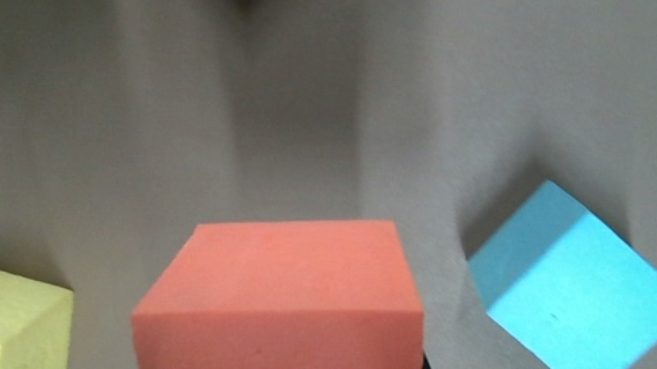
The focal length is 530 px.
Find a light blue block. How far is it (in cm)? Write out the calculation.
Location: (561, 281)
Edges: (528, 347), (620, 239)
Size in pixels = sqrt((620 - 528)**2 + (347 - 239)**2) = 142 px
Physical size ~ 5.9 cm
Distance = focal length * physical size / size in pixels = 530 * 5.9 / 142 = 22.0 cm
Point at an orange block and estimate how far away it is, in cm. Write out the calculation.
Location: (279, 329)
Edges: (135, 349), (422, 349)
Size in pixels = 422 - 135 = 287 px
Physical size ~ 6.0 cm
Distance = focal length * physical size / size in pixels = 530 * 6.0 / 287 = 11.1 cm
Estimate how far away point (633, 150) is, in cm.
25.6
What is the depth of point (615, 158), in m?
0.258
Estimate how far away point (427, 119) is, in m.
0.268
